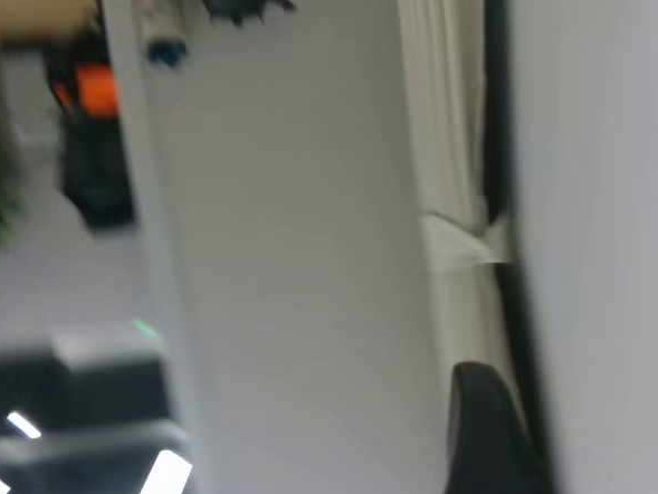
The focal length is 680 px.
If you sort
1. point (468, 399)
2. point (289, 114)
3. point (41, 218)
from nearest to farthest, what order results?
point (468, 399) < point (289, 114) < point (41, 218)

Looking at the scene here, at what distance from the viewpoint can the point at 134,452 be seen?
3.20 m

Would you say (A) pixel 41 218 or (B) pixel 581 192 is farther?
(A) pixel 41 218

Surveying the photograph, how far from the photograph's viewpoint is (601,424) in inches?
36.59

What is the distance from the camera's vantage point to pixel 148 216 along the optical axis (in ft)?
4.88

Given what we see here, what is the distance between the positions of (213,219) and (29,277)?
2576mm

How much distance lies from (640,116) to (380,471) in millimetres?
1047

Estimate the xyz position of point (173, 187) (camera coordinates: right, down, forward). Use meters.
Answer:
(-0.333, -0.129, 1.479)

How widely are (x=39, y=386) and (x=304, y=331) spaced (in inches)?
104.64

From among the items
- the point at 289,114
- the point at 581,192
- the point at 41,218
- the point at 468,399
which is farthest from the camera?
the point at 41,218

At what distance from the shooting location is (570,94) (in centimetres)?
88.3

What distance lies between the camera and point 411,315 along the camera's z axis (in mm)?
1477

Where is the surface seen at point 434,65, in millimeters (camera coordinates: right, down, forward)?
(184, -318, 1204)

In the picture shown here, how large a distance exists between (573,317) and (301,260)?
65.0 cm

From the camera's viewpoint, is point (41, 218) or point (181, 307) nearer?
point (181, 307)

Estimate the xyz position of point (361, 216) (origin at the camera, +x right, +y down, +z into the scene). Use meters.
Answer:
(0.069, -0.066, 1.461)

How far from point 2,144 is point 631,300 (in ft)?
11.48

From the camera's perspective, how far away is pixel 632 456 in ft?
2.75

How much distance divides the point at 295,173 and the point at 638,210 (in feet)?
2.75

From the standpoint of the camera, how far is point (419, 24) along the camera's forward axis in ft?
4.00

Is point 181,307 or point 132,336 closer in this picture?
point 181,307

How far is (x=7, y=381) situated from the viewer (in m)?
3.69

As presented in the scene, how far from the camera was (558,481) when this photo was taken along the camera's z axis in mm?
1180
